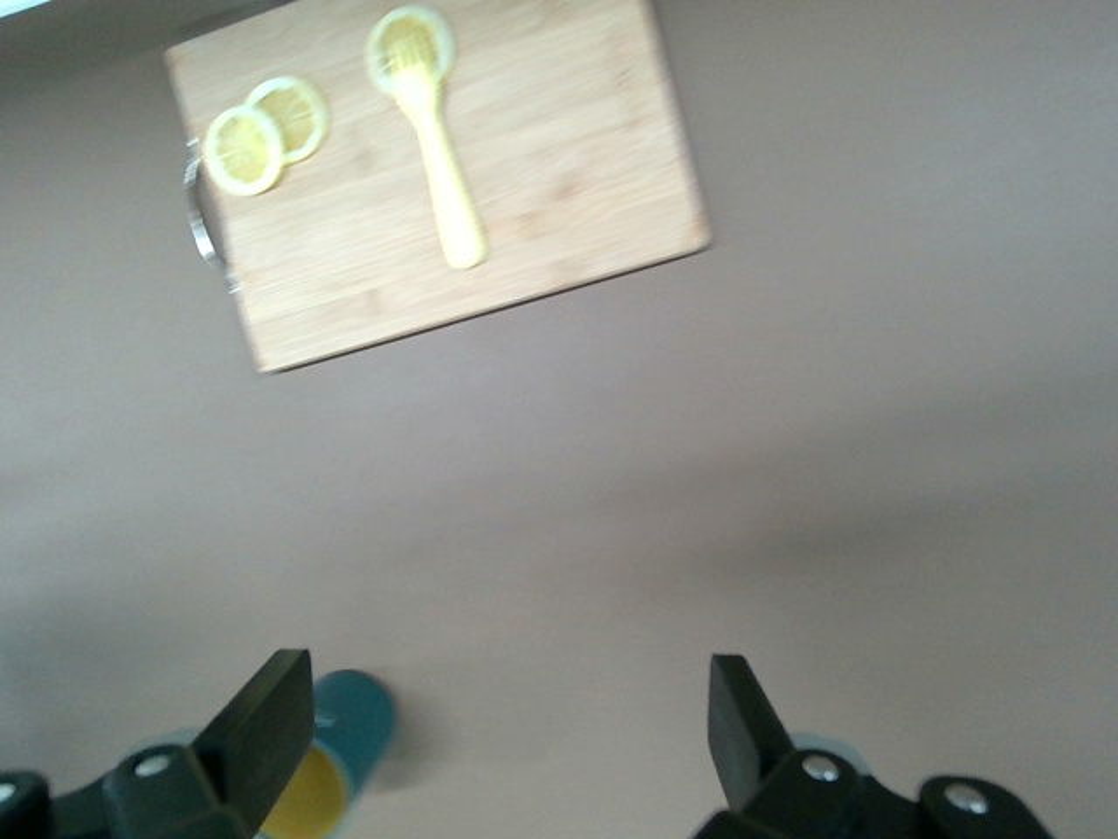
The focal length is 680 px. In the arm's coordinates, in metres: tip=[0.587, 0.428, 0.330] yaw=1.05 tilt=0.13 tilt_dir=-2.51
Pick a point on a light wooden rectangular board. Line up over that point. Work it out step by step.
Light wooden rectangular board: at (568, 138)
Spot straight below the gripper: (598, 474)
Gap right in the picture ≈ -0.017 m
Gap up in the picture ≈ 0.234 m
Picture right, in the arm's axes = (cos(yaw), sin(yaw)) = (cos(1.05), sin(1.05)) = (0.498, 0.867)
Picture up, in the arm's axes = (-sin(yaw), cos(yaw)) = (-0.867, 0.498)
Move = gap right × picture right + gap up × picture up = -0.017 × (0.498, 0.867) + 0.234 × (-0.867, 0.498) = (-0.211, 0.102) m
New position = tip + move = (0.587, 0.428) + (-0.211, 0.102) = (0.376, 0.530) m
Length of the move = √((-0.211)² + 0.102²) = 0.234 m
Lined up to begin with (within 0.02 m)? 0.234 ≥ 0.02, so no
